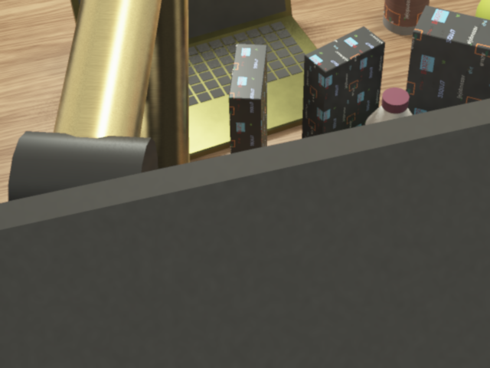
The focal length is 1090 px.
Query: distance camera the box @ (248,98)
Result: 1.19 metres
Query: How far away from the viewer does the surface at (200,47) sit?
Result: 1.51 metres
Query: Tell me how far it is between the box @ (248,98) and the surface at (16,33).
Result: 0.51 metres
